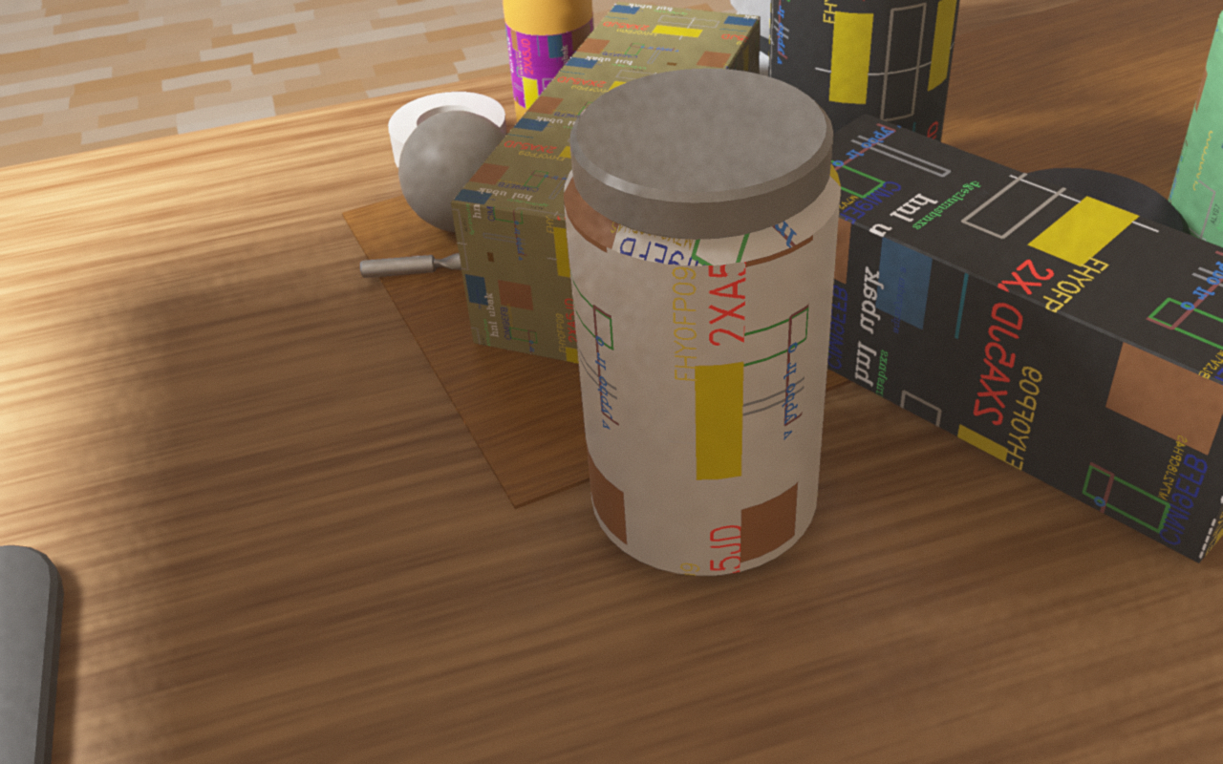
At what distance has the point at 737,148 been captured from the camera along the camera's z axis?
34.2 centimetres

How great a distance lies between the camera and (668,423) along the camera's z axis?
0.375 m

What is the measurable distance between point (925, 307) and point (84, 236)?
0.414 metres

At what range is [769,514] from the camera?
1.332ft

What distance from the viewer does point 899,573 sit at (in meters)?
0.424

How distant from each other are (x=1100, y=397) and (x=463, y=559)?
225 mm

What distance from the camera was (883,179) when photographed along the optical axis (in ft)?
1.554

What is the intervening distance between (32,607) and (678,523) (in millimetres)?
221

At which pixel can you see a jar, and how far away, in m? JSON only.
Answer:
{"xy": [702, 312], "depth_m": 0.345}

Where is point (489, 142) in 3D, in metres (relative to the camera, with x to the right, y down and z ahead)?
(-0.055, -0.109, 0.563)

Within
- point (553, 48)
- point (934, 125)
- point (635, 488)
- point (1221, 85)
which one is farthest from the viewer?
point (553, 48)

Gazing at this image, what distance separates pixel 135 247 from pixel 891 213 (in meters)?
0.368

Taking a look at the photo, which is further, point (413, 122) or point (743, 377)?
point (413, 122)

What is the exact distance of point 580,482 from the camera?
465 mm

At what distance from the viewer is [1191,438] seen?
0.394m

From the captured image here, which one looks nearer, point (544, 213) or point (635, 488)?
point (635, 488)

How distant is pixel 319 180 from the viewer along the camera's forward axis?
64.5 cm

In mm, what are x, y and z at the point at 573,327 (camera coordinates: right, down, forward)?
(-15, -22, 503)
